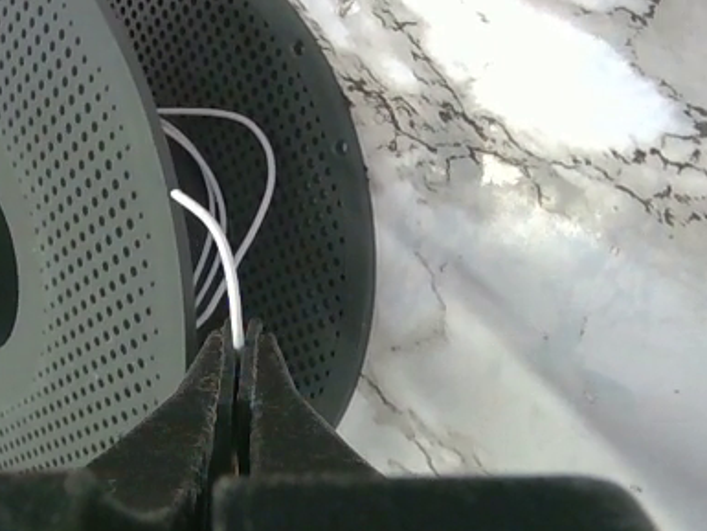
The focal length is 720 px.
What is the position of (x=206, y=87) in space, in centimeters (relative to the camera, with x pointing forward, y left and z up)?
(21.8, 4.5, 5.5)

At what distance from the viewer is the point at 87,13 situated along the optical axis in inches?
5.76

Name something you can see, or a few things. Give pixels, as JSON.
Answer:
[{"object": "thin white cable", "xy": [228, 261]}]

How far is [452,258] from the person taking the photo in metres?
0.181

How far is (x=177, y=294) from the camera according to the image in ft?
0.474

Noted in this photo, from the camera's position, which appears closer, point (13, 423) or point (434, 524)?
point (434, 524)

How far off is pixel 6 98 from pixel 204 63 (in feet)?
0.215

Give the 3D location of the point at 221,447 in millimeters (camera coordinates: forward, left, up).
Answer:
(87, 16, -22)

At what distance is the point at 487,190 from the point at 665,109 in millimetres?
41

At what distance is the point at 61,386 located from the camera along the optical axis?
181 millimetres

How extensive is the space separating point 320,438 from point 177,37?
0.171 meters

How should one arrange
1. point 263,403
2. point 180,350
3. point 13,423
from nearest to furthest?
1. point 263,403
2. point 180,350
3. point 13,423

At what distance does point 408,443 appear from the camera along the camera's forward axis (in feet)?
0.654

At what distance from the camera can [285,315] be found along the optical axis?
0.701 feet

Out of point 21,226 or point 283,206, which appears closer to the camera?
point 21,226

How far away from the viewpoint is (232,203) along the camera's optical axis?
8.63 inches

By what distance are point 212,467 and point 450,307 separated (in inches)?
4.40

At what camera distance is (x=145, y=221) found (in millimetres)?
147
